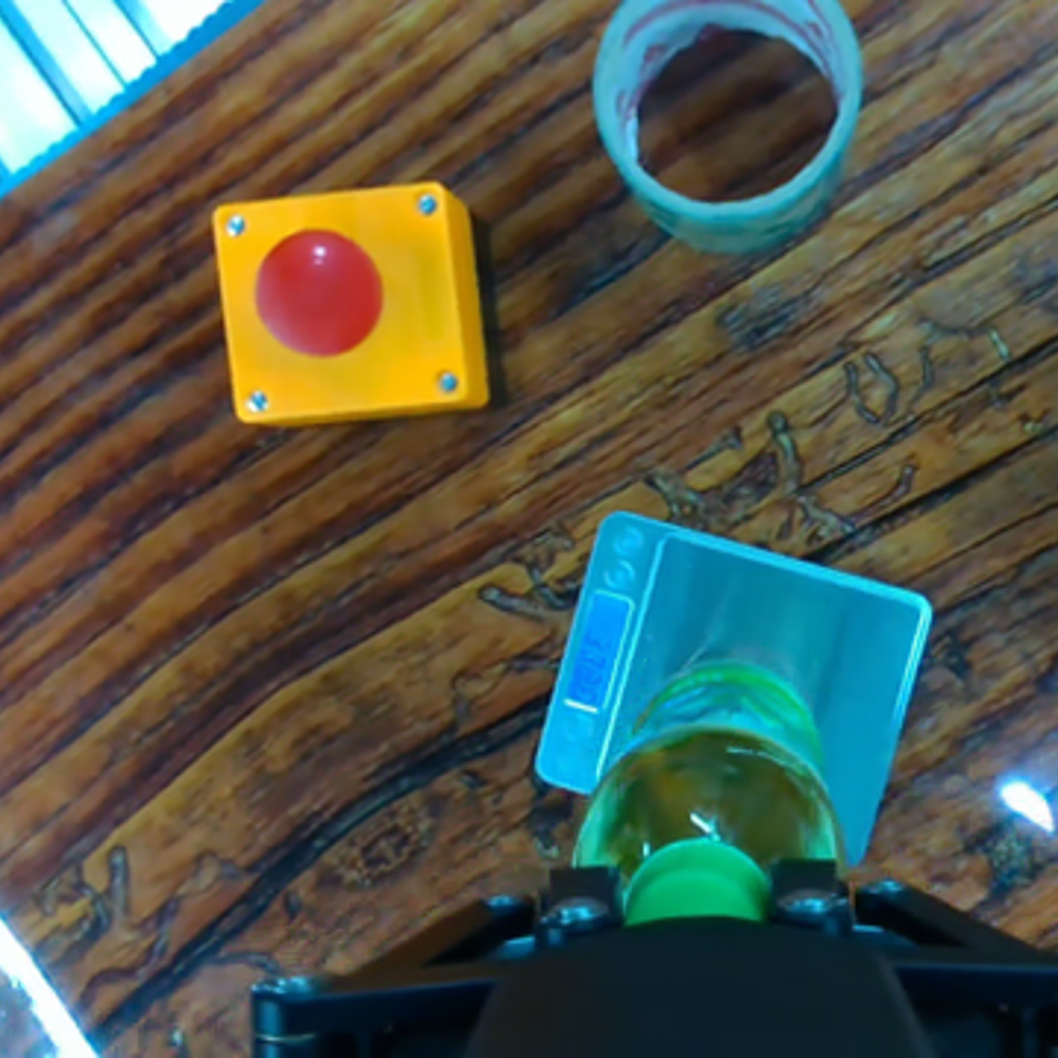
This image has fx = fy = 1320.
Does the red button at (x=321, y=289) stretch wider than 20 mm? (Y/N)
Y
